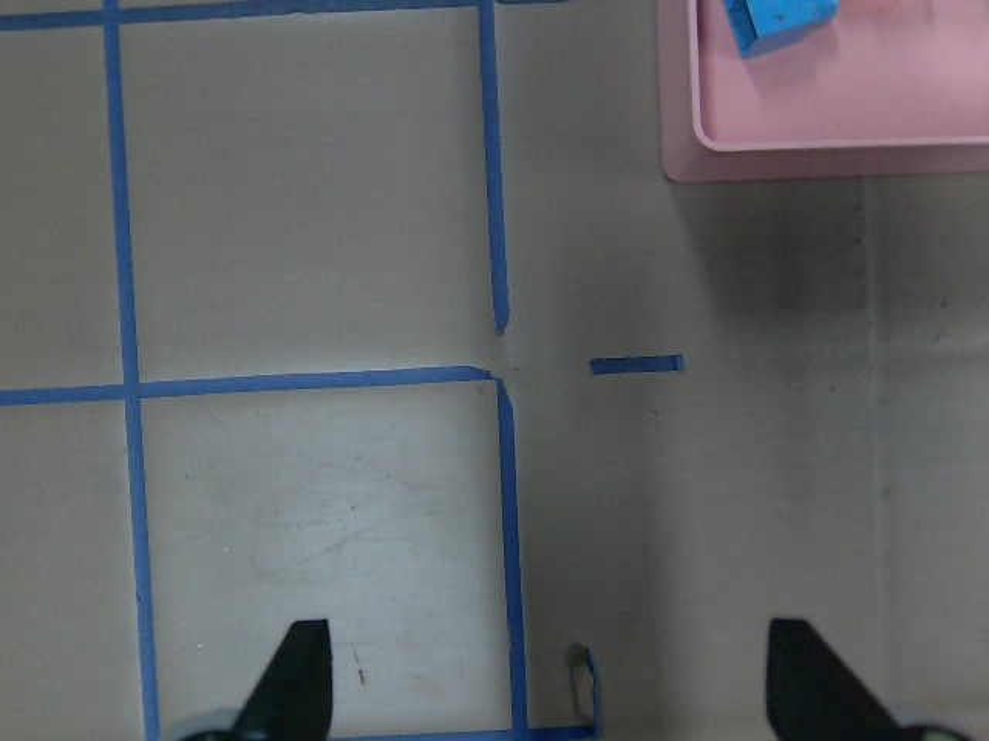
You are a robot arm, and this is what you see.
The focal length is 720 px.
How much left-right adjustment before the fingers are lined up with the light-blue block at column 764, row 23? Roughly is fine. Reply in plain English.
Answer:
The off-center distance of the light-blue block at column 764, row 23 from the gripper centerline is 14 centimeters right.
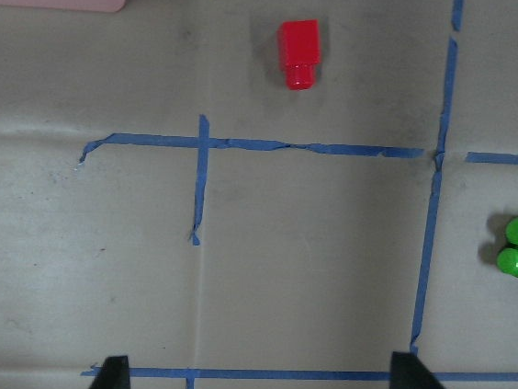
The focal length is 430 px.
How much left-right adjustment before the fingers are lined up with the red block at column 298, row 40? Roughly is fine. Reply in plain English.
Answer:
The off-center distance of the red block at column 298, row 40 from the gripper centerline is 5 centimeters right.
